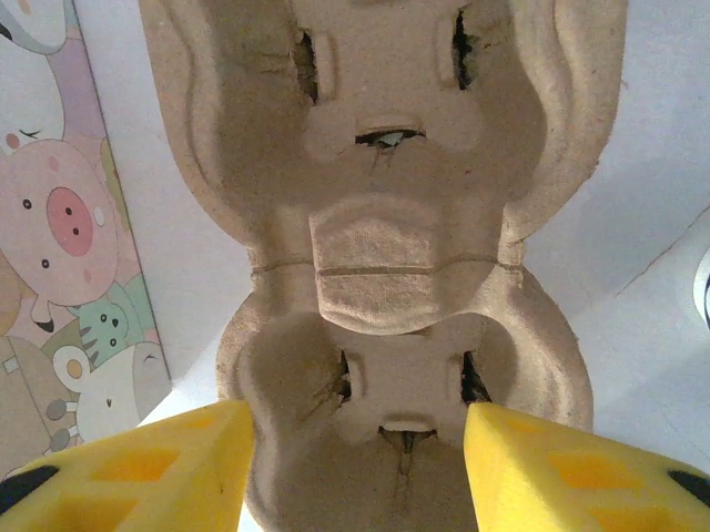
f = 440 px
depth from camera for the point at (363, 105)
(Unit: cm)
Maybe 13.8 centimeters.
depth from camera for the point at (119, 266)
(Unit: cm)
Maybe 20.9 centimeters.
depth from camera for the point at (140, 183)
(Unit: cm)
Maybe 20.9 centimeters.
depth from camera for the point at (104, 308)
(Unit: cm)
Maybe 19.8 centimeters.
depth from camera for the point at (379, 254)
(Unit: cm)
Maybe 10.8 centimeters.
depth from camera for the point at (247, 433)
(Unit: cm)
Maybe 9.2 centimeters.
